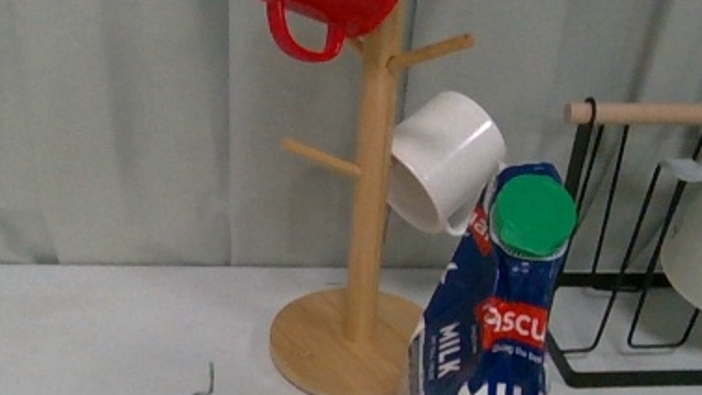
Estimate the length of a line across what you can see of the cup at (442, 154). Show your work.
Actual span ≈ 8.7 cm
Opposite edges: (408, 221), (471, 100)
Span in pixels = √((471 − 408)² + (221 − 100)²) = 136 px
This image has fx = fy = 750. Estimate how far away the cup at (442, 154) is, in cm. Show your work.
Distance from the camera = focal length × actual span / span in pixels = 750 × 8.7 / 136 = 48.0 cm
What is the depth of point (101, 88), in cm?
50.5
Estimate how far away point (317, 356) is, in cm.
50.1
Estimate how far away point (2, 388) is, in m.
0.490
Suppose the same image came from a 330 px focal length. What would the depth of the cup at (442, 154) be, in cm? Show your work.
Distance from the camera = focal length × actual span / span in pixels = 330 × 8.7 / 136 = 21.1 cm
